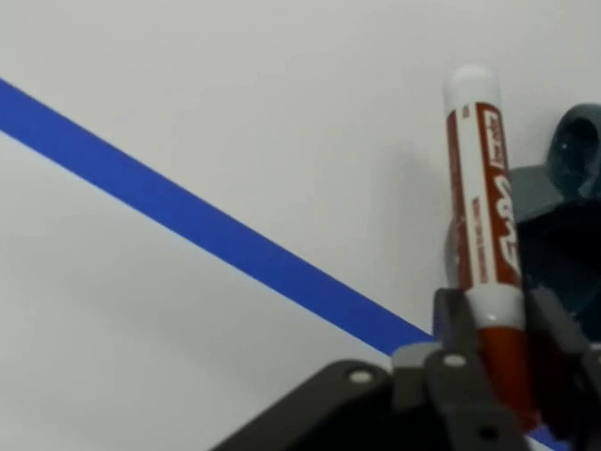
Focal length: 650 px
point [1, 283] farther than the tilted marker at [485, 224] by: 195 mm.
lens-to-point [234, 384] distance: 376 mm.
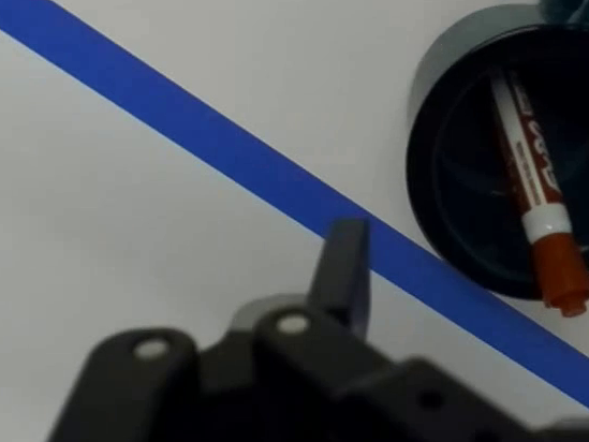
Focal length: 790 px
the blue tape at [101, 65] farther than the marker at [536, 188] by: 73 mm.
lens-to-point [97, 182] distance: 376 mm.
